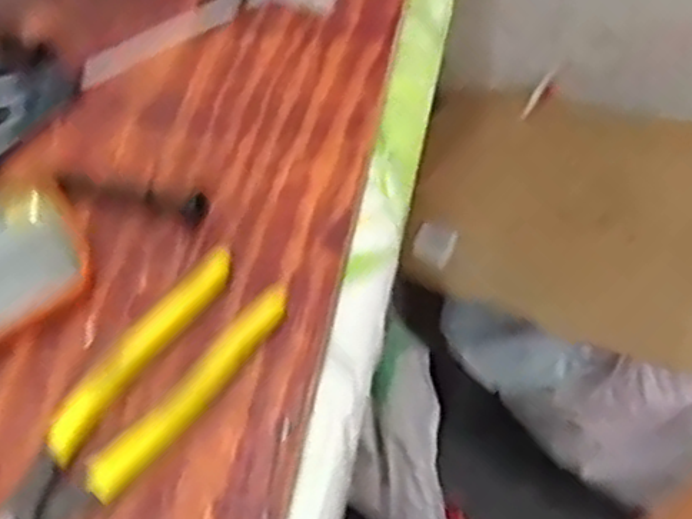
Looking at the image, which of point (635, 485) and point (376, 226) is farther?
point (635, 485)

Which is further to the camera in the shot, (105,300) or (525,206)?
(525,206)

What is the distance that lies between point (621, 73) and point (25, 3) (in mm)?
715

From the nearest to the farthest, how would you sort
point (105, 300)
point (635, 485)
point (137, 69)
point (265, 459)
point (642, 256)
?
point (265, 459), point (105, 300), point (137, 69), point (642, 256), point (635, 485)

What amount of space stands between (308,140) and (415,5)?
5.17 inches

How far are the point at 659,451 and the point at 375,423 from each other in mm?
301

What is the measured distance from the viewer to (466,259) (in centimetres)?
97.1

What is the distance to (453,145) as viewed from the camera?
987mm

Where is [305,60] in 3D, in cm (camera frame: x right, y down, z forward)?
(-2.4, -11.6, 51.7)

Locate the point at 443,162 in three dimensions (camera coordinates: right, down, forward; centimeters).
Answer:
(10.9, -10.9, 98.8)

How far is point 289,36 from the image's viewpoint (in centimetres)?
52.5

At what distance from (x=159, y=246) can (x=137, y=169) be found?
53 millimetres

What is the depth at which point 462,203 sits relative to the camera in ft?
3.207

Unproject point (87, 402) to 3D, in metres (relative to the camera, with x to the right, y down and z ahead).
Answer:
(-0.118, 0.065, 0.418)

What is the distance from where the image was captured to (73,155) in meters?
0.499

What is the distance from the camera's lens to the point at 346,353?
17.66 inches

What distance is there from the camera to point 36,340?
1.457ft

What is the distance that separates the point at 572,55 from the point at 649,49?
87 millimetres

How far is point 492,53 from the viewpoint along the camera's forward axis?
1060mm

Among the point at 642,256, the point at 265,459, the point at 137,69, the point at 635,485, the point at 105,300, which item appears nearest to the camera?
the point at 265,459

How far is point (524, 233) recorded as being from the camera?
37.46 inches

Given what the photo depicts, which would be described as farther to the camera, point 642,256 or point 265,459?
point 642,256

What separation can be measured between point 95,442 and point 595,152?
672mm
